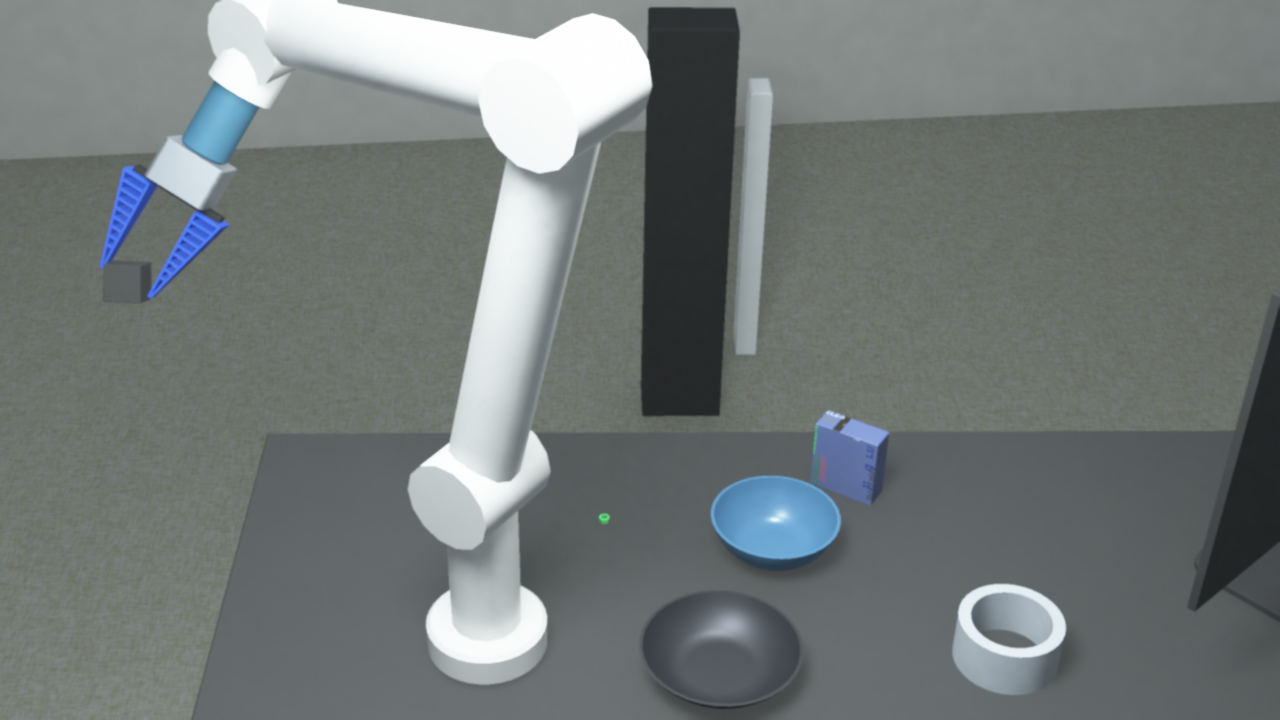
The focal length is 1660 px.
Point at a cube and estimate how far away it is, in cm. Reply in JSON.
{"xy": [127, 281], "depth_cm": 160.8}
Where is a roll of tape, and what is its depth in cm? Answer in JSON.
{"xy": [1006, 661], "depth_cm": 150.5}
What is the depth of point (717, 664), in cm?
154.8
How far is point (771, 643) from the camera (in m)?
1.56
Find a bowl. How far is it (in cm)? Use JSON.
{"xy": [721, 649], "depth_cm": 156.4}
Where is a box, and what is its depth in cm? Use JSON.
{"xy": [849, 457], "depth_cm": 173.4}
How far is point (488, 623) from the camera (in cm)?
151.2
